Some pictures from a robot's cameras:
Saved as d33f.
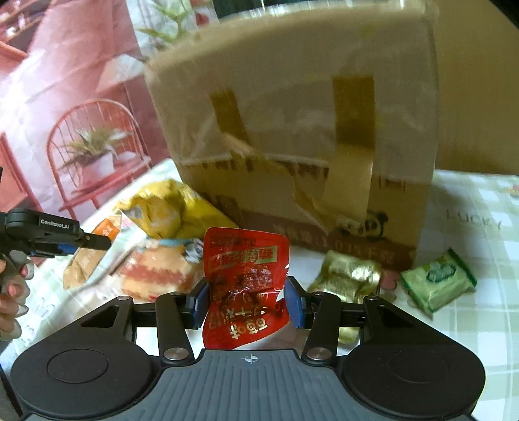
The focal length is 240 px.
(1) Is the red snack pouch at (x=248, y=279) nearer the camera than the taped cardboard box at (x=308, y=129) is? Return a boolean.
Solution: True
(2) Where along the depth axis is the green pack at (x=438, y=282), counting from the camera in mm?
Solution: 165 mm.
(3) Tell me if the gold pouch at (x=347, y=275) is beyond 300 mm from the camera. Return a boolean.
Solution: False
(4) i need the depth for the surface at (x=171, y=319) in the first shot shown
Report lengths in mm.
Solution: 74 mm.
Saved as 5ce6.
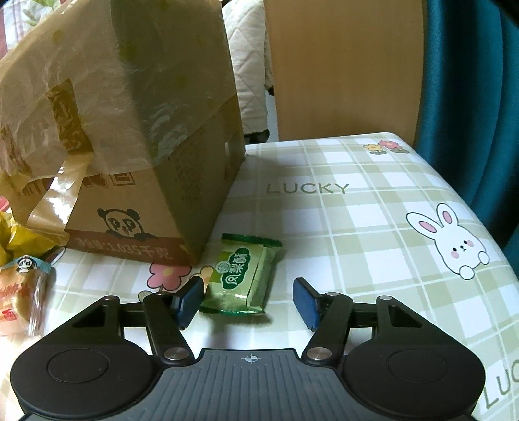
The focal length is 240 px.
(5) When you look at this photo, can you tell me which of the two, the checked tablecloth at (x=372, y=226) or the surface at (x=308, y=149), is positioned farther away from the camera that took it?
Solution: The surface at (x=308, y=149).
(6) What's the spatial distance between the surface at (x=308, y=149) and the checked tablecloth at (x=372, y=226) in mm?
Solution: 172 mm.
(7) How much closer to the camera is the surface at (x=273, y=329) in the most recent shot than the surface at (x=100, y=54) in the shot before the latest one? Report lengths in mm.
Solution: 501 mm.
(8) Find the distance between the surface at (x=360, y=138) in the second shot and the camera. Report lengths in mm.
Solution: 349 mm.
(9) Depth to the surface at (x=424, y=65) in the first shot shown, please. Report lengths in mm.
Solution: 107 mm.
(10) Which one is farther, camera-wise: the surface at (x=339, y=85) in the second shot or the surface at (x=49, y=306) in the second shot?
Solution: The surface at (x=339, y=85) in the second shot.
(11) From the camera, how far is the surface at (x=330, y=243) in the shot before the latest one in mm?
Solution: 261 mm.
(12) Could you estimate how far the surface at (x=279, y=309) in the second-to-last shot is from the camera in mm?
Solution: 136 mm.
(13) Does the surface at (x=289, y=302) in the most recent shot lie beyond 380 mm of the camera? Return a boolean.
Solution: False
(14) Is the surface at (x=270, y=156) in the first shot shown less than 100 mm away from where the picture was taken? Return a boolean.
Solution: False
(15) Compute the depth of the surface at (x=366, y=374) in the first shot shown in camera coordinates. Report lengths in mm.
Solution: 45 mm.
